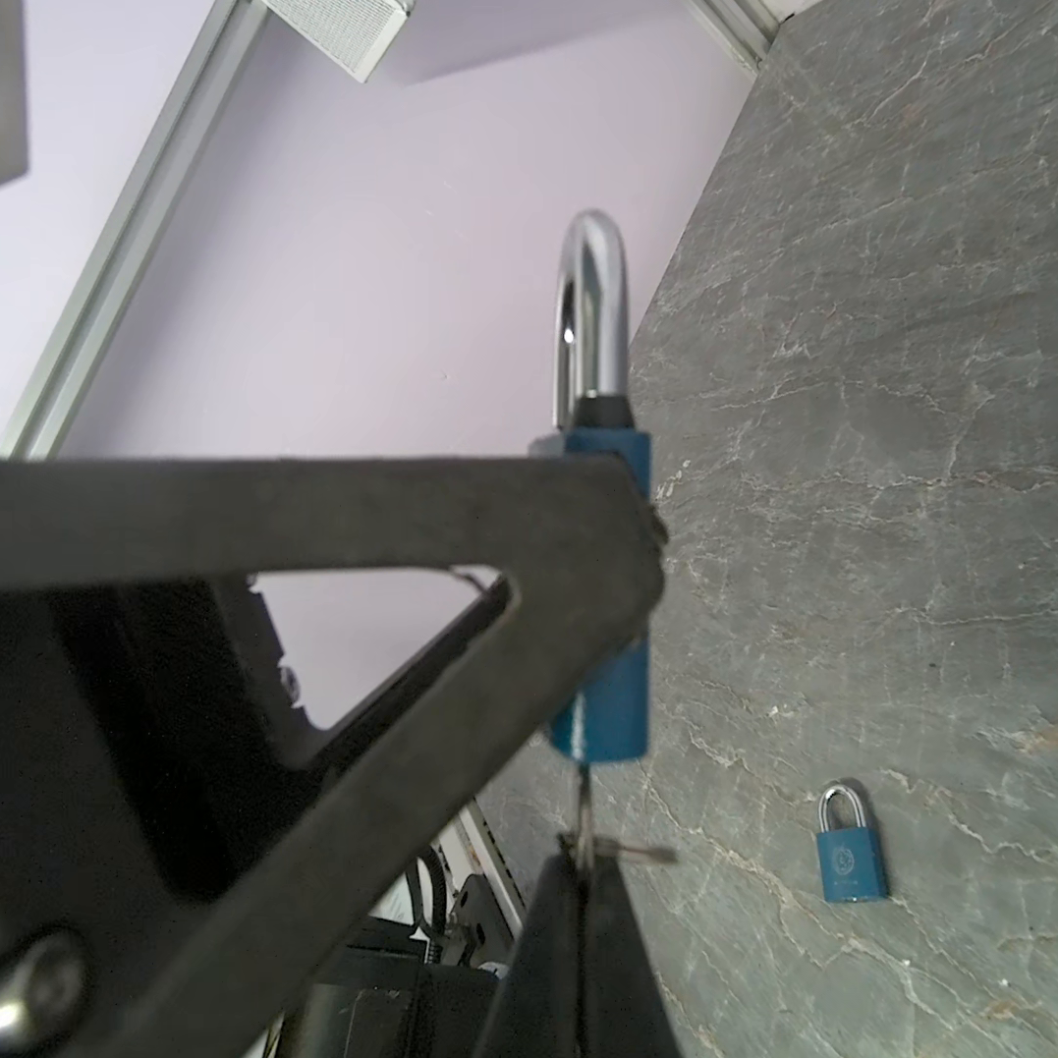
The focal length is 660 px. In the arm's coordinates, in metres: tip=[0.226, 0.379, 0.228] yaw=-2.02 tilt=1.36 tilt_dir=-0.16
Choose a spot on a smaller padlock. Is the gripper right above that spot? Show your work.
Smaller padlock: pixel (850, 847)
Where the gripper would land: (569, 890)
Gap right in the picture ≈ -0.075 m (measured parallel to the ground, though from here the point appears right of the landing spot)
Gap up in the picture ≈ 0.061 m
Picture right, in the arm's axes = (cos(yaw), sin(yaw)) = (cos(-2.02), sin(-2.02)) = (-0.434, -0.901)
Picture up, in the arm's axes = (-sin(yaw), cos(yaw)) = (0.901, -0.434)
Move = gap right × picture right + gap up × picture up = -0.075 × (-0.434, -0.901) + 0.061 × (0.901, -0.434) = (0.088, 0.041) m
Goal = tip + move = (0.226, 0.379) + (0.088, 0.041) = (0.314, 0.420) m
Length of the move = √(0.088² + 0.041²) = 0.097 m
Lined up (within 0.02 m)? 0.097 ≥ 0.02, so no
